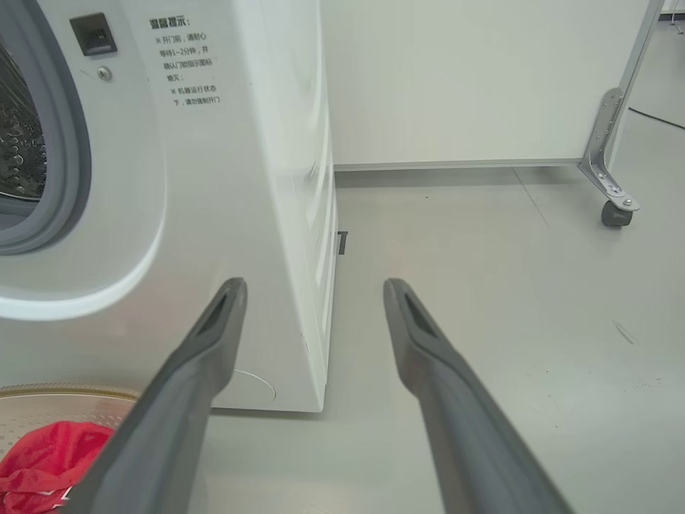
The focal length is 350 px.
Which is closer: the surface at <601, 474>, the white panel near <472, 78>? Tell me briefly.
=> The surface at <601, 474> is closest.
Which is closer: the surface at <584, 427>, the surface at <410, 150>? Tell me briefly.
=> The surface at <584, 427> is closest.
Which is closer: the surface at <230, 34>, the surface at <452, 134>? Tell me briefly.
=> The surface at <230, 34> is closest.
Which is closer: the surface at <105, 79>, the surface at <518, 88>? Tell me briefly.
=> The surface at <105, 79> is closest.
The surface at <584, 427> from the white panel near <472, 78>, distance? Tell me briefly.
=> About 63.0 centimeters apart.
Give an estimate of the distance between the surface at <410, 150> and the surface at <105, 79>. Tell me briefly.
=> The distance is about 71.4 centimeters.
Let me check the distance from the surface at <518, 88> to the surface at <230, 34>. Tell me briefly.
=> roughly 72.3 centimeters
